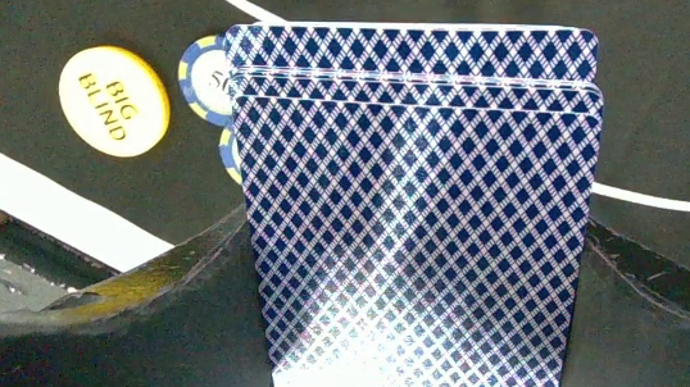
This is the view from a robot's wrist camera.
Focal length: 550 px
Q: From where this photo was taken, how far away is the yellow disc @ (114, 103)?
A: 24.3 centimeters
Q: Could you tell me the width of the yellow disc @ (114, 103)?
A: 5.1 centimeters
